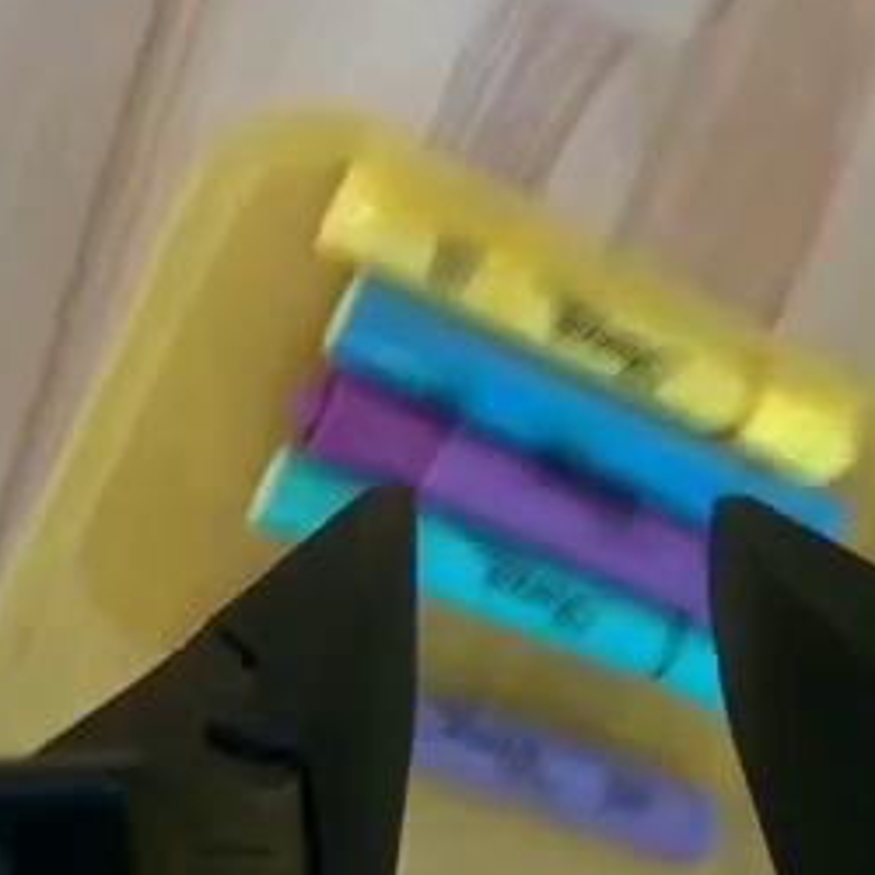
### Would a gripper entering from the left border of the photo reach the yellow bin located at (x=134, y=554) sooner than one entering from the right border?
yes

### A caption banner slides in from one edge of the photo. From which edge, bottom or top, must it come to cover the yellow marker located at (x=586, y=316) before the purple marker located at (x=491, y=754)?
top

